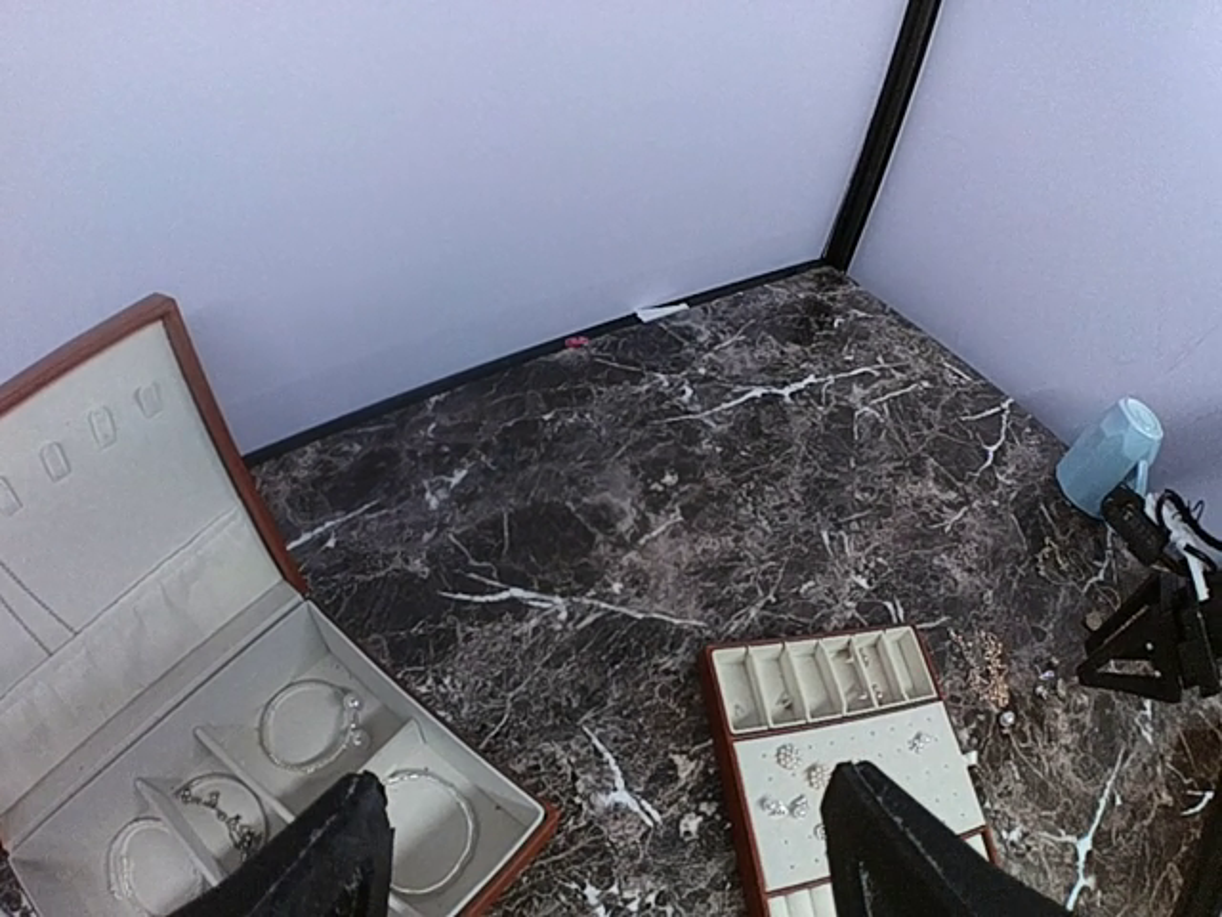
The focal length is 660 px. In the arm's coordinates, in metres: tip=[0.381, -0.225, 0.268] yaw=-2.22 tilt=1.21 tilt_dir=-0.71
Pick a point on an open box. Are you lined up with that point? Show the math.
Open box: pixel (115, 497)
Where the gripper would land, going straight down: below the picture
Offset right in the picture ≈ -0.200 m
Offset up in the picture ≈ 0.128 m
Picture right, in the arm's axes = (cos(yaw), sin(yaw)) = (cos(-2.22), sin(-2.22)) = (-0.605, -0.797)
Picture up, in the arm's axes = (-sin(yaw), cos(yaw)) = (0.797, -0.605)
Move = offset right × picture right + offset up × picture up = -0.200 × (-0.605, -0.797) + 0.128 × (0.797, -0.605) = (0.223, 0.082) m
New position = tip + move = (0.381, -0.225) + (0.223, 0.082) = (0.604, -0.143) m
Length of the move = √(0.223² + 0.082²) = 0.238 m
Lined up (within 0.02 m)? 0.238 ≥ 0.02, so no
